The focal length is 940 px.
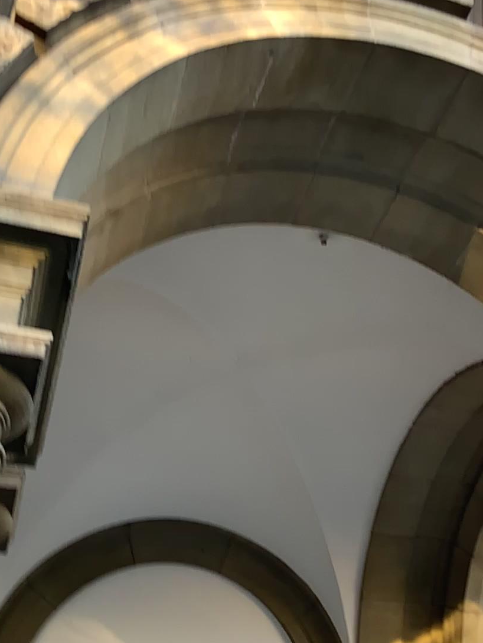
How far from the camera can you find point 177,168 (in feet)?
12.7

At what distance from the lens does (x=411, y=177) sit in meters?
4.22

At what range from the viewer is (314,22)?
3.57 metres

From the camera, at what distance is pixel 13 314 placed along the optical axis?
2500mm

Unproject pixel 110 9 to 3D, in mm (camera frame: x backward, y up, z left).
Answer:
(-3205, 1017, 422)

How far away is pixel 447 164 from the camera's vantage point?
13.6ft

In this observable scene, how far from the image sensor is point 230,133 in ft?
12.7

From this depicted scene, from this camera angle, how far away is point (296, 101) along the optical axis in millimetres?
3808

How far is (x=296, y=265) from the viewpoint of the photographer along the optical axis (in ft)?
15.6

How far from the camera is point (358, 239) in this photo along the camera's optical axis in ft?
14.9

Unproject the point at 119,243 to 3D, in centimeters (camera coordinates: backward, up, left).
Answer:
(-405, 32, 51)
